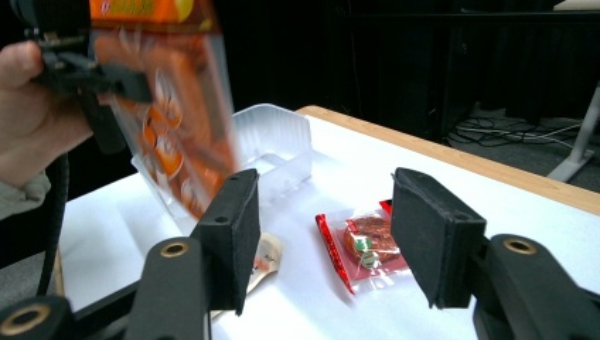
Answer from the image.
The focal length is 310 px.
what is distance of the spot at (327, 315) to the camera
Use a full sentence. In this image, the depth of the spot at (327, 315) is roughly 0.29m.
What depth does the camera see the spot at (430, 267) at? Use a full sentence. The range from the camera to the spot at (430, 267) is 0.08m.
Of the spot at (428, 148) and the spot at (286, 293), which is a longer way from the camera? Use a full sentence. Given the spot at (428, 148) and the spot at (286, 293), the farther one from the lens is the spot at (428, 148).
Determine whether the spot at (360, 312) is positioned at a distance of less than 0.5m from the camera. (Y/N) Y
